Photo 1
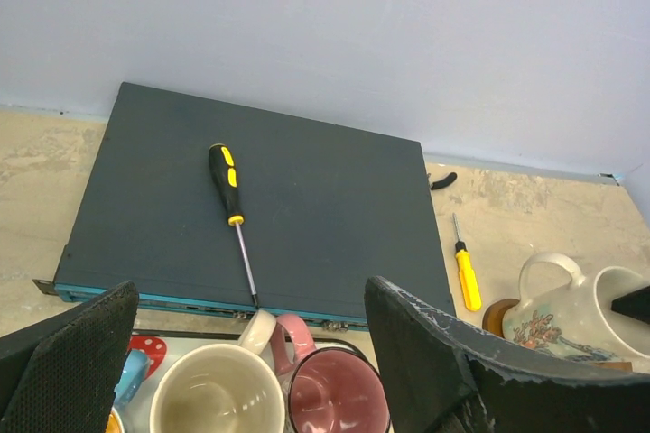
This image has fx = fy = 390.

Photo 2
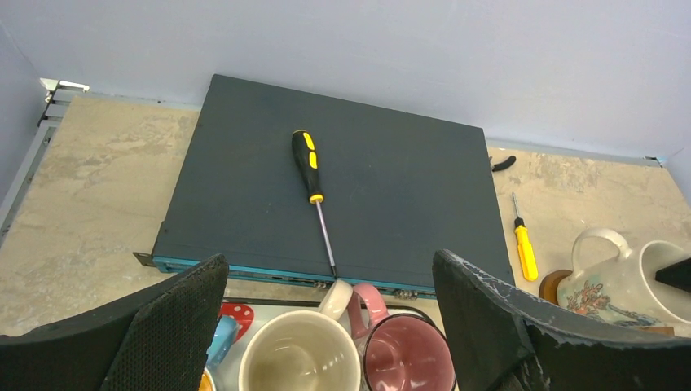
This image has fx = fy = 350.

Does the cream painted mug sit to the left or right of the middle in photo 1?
Right
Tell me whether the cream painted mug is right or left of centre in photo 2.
Right
